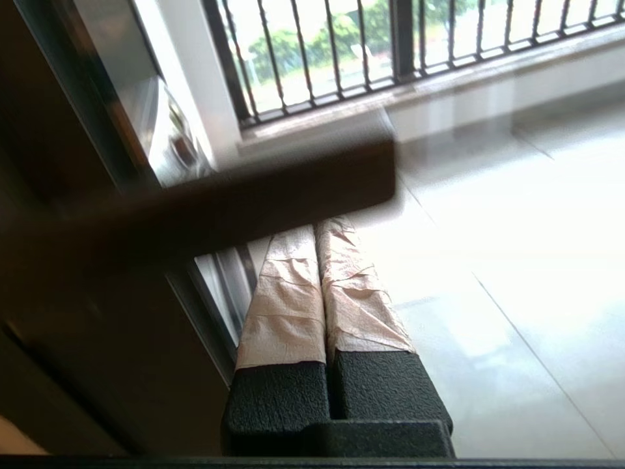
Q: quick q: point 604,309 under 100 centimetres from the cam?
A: No.
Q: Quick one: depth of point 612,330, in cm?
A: Approximately 122.8 centimetres.
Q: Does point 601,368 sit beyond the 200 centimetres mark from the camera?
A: No.
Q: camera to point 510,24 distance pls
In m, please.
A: Approximately 1.975 metres.
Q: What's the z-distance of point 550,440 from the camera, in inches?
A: Approximately 40.6 inches.
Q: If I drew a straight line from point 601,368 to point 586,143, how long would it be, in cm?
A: Approximately 105.8 centimetres.
